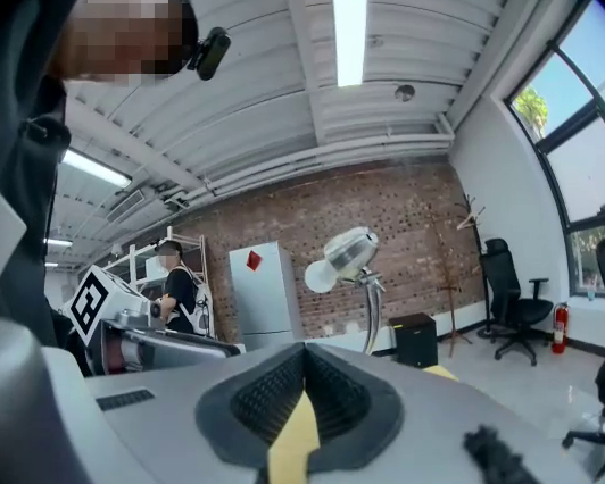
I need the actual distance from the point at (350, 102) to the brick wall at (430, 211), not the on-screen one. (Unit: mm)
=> Around 1644 mm.
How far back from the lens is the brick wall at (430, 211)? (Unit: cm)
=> Around 190.3 cm.
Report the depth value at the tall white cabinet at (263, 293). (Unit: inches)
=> Around 60.7 in.
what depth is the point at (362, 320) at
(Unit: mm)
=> Around 1881 mm.
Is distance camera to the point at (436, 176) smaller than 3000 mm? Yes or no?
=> Yes.
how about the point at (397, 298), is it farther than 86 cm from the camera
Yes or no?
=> Yes.
